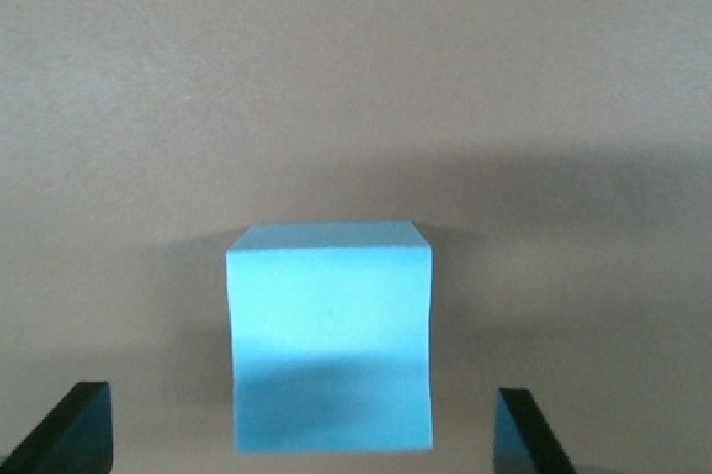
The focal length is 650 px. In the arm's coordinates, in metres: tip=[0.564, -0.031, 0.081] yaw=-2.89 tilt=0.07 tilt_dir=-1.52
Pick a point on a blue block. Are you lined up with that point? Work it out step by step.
Blue block: pixel (332, 338)
Going straight down, the gripper lands at: (307, 405)
Offset right in the image ~ 0.007 m
Offset up in the image ~ 0.019 m
Image right, in the arm's axes = (cos(yaw), sin(yaw)) = (cos(-2.89), sin(-2.89)) = (-0.969, -0.249)
Image up, in the arm's axes = (-sin(yaw), cos(yaw)) = (0.249, -0.969)
Move = offset right * image right + offset up * image up = 0.007 * (-0.969, -0.249) + 0.019 * (0.249, -0.969) = (-0.002, -0.020) m
New position = tip + move = (0.564, -0.031) + (-0.002, -0.020) = (0.562, -0.051) m
Distance to move = sqrt((-0.002)**2 + (-0.020)**2) = 0.02010 m
Lined up (within 0.02 m)? 0.02010 >= 0.02, so no
